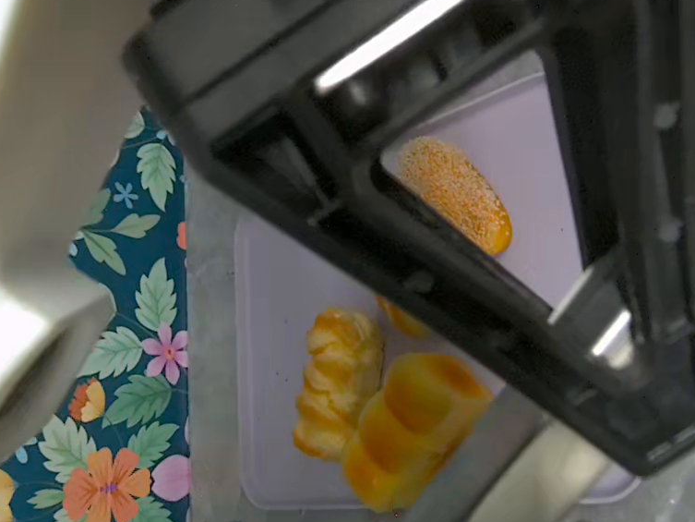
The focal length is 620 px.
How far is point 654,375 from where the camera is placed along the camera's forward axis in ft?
0.280

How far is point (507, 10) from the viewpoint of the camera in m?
0.067

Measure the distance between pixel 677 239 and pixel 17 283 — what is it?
0.097m

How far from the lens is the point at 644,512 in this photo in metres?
0.364

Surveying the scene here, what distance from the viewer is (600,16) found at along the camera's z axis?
6.7cm

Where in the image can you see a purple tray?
(269, 319)

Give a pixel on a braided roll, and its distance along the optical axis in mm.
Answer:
[341,382], 490 mm

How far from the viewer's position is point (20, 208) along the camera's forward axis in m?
0.101

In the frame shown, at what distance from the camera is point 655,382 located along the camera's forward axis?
86 millimetres

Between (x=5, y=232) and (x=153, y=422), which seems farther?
(x=153, y=422)

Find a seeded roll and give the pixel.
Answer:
(456, 203)

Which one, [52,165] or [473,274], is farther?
[52,165]

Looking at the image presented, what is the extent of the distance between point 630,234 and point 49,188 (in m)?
0.089

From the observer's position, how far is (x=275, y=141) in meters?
0.071

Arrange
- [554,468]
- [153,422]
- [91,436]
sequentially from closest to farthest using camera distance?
1. [554,468]
2. [91,436]
3. [153,422]

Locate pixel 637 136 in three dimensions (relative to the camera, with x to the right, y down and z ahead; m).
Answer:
(0.035, -0.014, 0.072)

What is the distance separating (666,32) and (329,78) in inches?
1.55

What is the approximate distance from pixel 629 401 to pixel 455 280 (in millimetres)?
32

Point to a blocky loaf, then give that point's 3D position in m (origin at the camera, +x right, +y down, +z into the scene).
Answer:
(414, 439), at (0.044, 0.104, 0.401)

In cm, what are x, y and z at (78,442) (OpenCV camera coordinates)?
(-25.5, 15.9, 64.4)

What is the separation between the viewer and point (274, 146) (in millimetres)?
72
